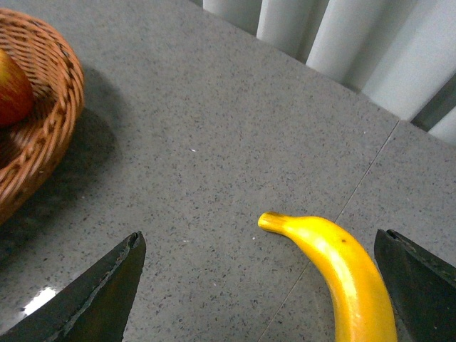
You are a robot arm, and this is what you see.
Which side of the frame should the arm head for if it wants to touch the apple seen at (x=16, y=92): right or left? left
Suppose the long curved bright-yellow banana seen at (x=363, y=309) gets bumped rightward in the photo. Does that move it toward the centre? no
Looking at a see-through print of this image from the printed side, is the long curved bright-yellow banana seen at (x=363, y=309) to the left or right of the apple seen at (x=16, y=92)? right
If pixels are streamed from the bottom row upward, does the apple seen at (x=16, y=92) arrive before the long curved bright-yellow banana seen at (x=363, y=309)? no
